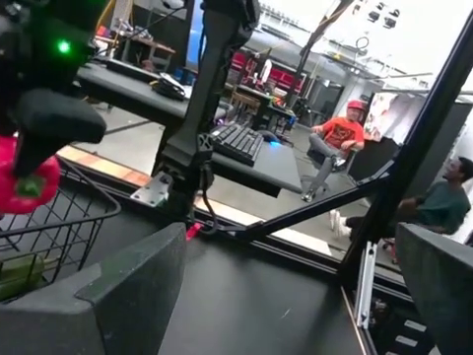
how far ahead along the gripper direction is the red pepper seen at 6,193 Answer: 7.7 in from the fingertips.
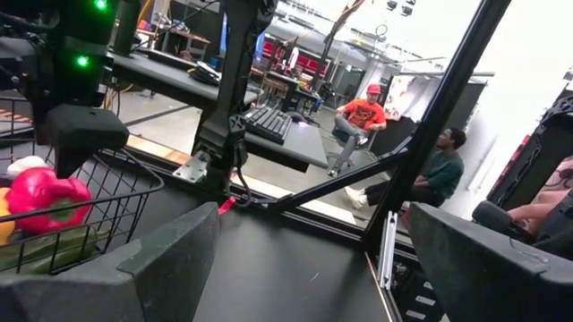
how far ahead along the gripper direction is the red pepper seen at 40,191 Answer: 8.0 in from the fingertips.
